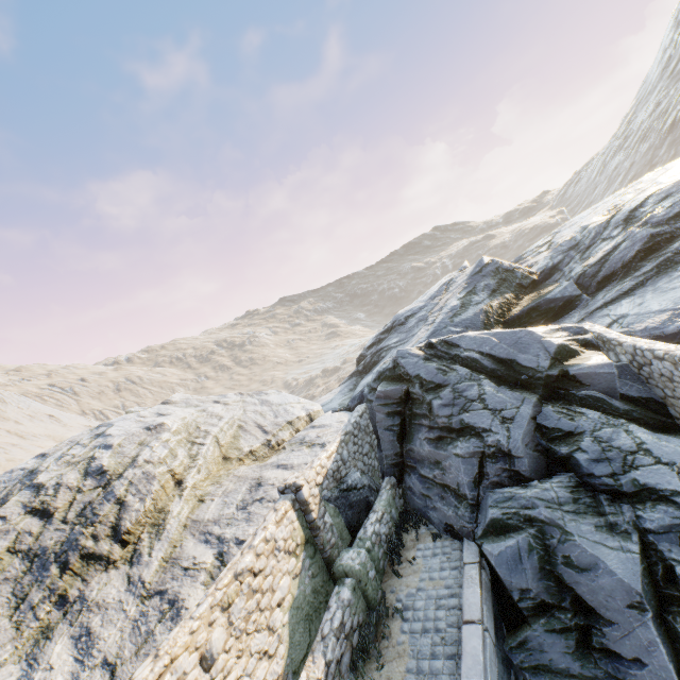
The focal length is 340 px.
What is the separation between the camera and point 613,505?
6.95 metres

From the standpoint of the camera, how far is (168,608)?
7.44 m

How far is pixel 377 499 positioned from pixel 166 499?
682cm

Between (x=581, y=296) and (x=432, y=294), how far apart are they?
22.5ft

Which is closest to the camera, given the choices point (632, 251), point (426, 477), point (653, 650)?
point (653, 650)

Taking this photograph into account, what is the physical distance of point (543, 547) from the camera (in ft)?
22.6

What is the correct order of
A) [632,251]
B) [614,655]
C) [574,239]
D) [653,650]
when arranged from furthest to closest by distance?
[574,239] > [632,251] > [614,655] > [653,650]

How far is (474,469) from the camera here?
8414 millimetres

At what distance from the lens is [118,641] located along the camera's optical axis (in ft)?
23.1

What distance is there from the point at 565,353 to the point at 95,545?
557 inches

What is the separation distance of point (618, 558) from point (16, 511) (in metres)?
16.3

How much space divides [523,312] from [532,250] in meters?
9.57

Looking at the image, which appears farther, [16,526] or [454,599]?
[16,526]

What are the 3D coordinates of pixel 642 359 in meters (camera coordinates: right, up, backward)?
(7.22, -0.47, -8.12)

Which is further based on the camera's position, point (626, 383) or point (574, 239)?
point (574, 239)

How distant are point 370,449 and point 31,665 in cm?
977

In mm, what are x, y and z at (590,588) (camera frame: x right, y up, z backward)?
(4669, -4629, -6344)

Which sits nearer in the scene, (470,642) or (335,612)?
(470,642)

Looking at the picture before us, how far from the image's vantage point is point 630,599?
19.4ft

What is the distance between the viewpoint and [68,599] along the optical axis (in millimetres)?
8422

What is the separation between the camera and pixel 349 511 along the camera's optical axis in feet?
32.1

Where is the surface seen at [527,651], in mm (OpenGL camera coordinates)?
(3641, -6055, -6602)

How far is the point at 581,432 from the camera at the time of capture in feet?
26.0
